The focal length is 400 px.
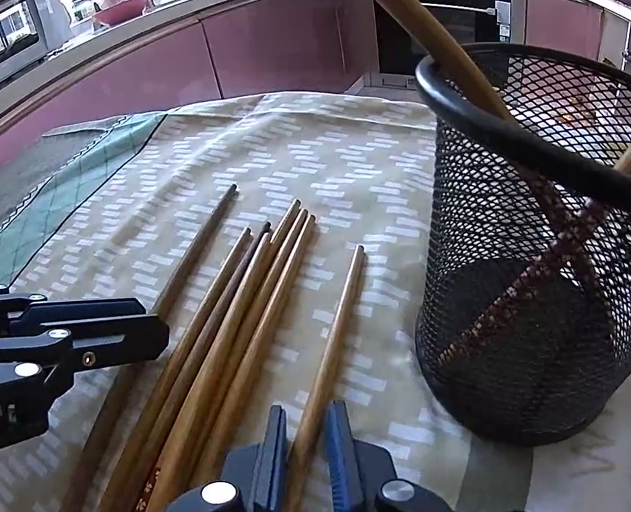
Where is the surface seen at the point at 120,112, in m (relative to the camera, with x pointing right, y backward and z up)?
(-0.432, -0.790, 0.342)

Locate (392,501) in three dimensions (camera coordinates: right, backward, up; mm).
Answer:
(17, -70, -50)

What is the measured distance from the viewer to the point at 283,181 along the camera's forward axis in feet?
0.768

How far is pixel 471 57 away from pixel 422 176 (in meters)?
0.121

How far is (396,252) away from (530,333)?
9.6 cm

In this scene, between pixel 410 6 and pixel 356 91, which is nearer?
pixel 410 6

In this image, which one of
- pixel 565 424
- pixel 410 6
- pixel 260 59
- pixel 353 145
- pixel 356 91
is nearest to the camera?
pixel 410 6

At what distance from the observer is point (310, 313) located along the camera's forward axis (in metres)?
0.159

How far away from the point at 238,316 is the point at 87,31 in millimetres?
1229

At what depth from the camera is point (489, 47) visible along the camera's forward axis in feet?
0.330

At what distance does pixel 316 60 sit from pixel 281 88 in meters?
0.386

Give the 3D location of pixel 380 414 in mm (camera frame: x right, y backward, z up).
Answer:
(22, -123, -52)

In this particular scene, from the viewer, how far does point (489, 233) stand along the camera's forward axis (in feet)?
0.265

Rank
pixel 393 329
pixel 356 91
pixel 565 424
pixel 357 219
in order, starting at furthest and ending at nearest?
pixel 356 91
pixel 357 219
pixel 393 329
pixel 565 424

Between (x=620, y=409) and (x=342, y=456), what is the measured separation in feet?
0.358

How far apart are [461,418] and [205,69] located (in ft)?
3.770

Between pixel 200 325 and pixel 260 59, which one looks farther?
pixel 260 59

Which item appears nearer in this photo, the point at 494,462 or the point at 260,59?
the point at 494,462

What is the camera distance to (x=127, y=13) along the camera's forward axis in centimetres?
90.2

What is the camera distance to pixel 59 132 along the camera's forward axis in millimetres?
416

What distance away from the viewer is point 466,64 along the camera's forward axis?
0.083 metres

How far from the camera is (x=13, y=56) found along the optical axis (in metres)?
0.625

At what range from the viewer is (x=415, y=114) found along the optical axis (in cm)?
27.3
